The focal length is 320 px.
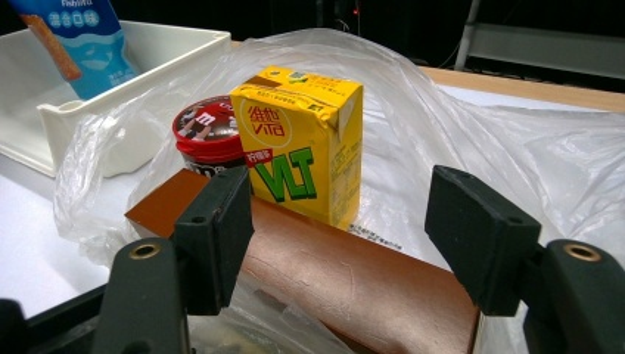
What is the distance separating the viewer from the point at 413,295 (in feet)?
0.442

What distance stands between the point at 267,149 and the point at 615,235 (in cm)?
24.2

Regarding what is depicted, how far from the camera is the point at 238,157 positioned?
0.686ft

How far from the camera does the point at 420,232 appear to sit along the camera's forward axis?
22.7cm

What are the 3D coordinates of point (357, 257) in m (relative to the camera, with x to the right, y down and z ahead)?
(0.022, 0.038, 0.151)

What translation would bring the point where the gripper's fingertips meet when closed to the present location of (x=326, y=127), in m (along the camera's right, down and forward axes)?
(-0.002, -0.032, 0.041)

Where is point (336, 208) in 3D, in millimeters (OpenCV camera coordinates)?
(16, 19, 198)

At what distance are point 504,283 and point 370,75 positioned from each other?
0.210m

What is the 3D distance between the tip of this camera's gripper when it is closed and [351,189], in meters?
0.099

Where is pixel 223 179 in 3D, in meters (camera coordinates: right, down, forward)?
(-0.025, 0.000, 0.093)

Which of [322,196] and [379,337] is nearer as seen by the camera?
[379,337]

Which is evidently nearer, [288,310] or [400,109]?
[288,310]

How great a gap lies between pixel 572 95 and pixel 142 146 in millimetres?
492

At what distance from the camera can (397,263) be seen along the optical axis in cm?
14.7

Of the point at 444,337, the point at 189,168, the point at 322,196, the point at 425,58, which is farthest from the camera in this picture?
the point at 425,58

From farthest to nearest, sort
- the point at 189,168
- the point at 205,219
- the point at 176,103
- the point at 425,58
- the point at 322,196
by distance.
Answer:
1. the point at 425,58
2. the point at 176,103
3. the point at 189,168
4. the point at 322,196
5. the point at 205,219

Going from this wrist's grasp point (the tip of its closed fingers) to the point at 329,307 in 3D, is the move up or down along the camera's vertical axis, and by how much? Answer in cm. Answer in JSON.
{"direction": "down", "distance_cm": 4.6}

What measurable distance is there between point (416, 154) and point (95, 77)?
40.0 centimetres

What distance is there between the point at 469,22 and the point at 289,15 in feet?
2.637

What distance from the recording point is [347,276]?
0.144 metres

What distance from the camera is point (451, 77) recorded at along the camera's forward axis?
45.2 cm

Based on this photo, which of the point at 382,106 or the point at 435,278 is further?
the point at 382,106

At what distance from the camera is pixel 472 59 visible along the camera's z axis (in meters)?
1.570

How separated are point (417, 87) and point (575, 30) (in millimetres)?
1553

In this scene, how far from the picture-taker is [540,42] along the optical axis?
1.324 meters

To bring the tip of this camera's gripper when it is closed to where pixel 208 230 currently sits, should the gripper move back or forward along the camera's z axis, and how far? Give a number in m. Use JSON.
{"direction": "back", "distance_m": 0.043}

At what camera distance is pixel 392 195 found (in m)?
0.257
